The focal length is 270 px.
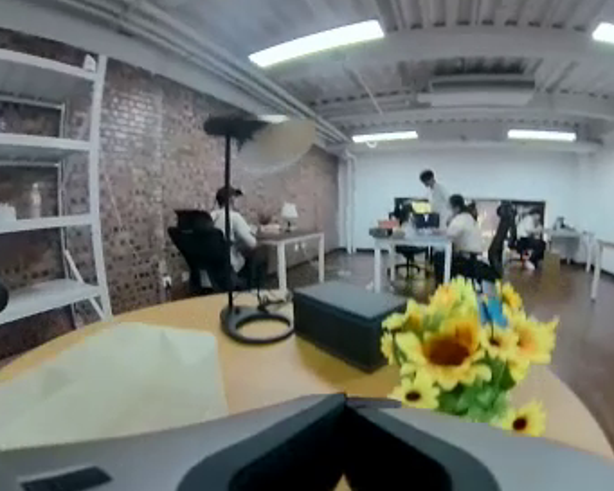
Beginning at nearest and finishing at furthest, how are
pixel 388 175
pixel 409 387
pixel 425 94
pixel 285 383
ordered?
pixel 409 387 → pixel 285 383 → pixel 425 94 → pixel 388 175

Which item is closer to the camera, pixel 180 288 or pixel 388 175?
pixel 180 288

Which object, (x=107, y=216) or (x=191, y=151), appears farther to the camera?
(x=191, y=151)

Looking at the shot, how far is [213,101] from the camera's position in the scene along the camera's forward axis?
10.585 feet

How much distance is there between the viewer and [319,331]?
48.4 centimetres

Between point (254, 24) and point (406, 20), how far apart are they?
5.350 feet

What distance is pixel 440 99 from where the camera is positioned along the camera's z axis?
3.575 m

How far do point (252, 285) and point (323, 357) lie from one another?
7.301ft

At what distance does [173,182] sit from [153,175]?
24.6 cm

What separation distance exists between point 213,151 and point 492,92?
12.540 ft

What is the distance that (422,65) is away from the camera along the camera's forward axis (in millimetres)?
3239

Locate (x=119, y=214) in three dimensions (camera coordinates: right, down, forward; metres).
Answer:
(-1.642, -0.278, 2.198)

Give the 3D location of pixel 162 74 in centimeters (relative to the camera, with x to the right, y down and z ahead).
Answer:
(-154.2, -178.1, 250.3)

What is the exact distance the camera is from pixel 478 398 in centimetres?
16.5

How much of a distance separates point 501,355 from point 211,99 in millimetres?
3827

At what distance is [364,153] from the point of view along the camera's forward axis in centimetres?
607.3

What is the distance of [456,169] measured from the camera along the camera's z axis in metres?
5.254

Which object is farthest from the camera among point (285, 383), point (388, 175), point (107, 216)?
point (388, 175)

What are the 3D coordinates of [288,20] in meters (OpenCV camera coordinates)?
(-0.261, -2.421, 2.507)

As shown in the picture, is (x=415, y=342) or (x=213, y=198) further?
(x=213, y=198)

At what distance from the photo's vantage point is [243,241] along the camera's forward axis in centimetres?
247.2

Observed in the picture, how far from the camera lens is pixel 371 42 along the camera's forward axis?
2.702 m

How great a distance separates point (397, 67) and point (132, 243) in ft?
12.852
